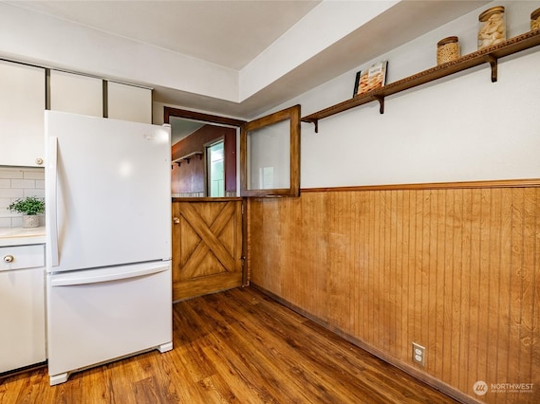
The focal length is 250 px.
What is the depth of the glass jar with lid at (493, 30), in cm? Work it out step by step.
Opposite edges: (491, 7), (491, 45)
True size: about 19.3 cm
Apparent size = 45 - 7 = 38 px
Depth = focal length * true size / apparent size = 250 * 19.3 / 38 = 127.0 cm
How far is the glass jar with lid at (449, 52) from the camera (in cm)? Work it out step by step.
Opposite edges: (448, 36), (448, 62)
True size: about 14.5 cm
Apparent size = 62 - 36 = 26 px
Depth = focal length * true size / apparent size = 250 * 14.5 / 26 = 139.4 cm
